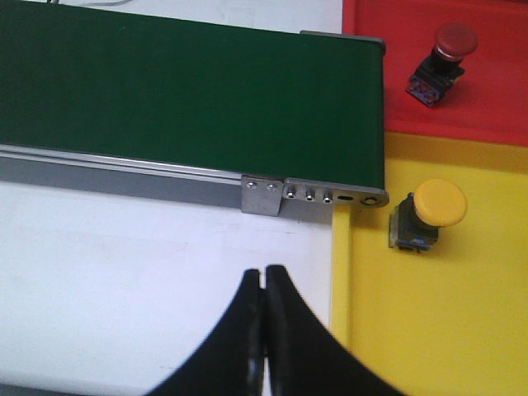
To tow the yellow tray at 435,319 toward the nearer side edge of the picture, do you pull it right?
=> yes
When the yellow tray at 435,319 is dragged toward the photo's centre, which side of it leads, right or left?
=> left
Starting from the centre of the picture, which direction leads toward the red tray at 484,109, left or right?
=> right
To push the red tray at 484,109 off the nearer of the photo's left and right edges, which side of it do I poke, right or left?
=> left
